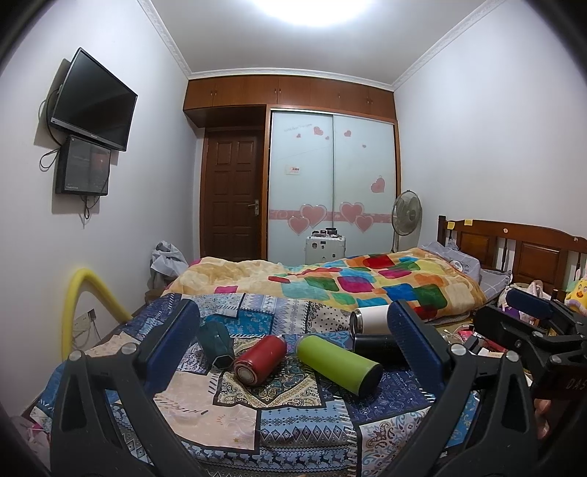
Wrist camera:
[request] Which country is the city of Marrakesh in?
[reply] Morocco
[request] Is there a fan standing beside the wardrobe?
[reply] Yes, a fan stands just to the right of the wardrobe.
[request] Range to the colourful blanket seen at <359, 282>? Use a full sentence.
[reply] The image puts the colourful blanket seen at <359, 282> at a depth of 1.01 meters.
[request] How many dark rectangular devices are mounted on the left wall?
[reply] Two
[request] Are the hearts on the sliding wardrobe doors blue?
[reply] No, they're pink
